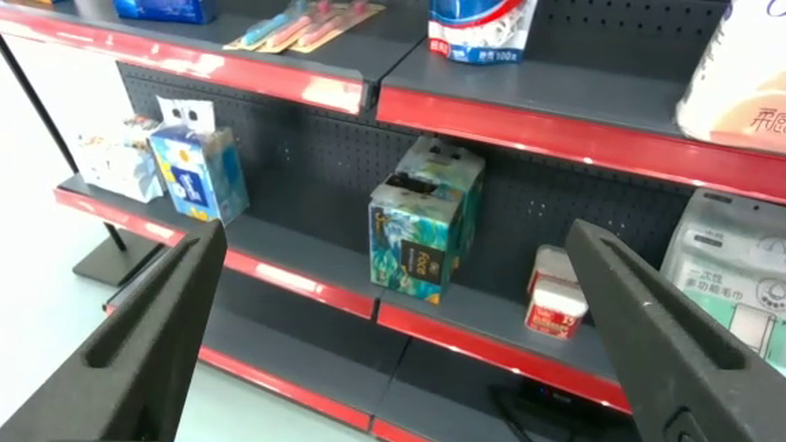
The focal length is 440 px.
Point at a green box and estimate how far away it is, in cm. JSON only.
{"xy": [423, 225], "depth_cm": 67.6}
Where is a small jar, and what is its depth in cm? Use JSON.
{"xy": [560, 293], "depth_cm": 70.1}
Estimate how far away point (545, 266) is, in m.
0.754
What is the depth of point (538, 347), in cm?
71.7
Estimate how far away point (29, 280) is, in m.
1.538
